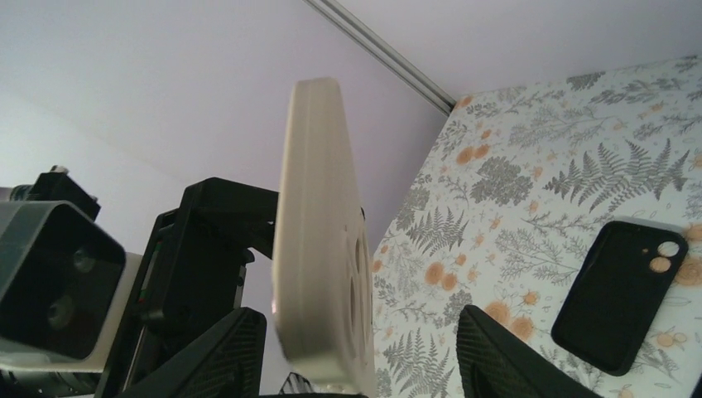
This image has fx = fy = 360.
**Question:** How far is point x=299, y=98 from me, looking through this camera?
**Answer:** 9 cm

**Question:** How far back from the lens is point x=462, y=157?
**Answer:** 69 cm

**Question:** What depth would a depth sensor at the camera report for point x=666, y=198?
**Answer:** 37 cm

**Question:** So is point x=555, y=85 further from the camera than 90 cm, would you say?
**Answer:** nope

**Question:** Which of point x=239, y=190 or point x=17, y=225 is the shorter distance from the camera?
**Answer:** point x=17, y=225

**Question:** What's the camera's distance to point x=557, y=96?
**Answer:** 56 cm

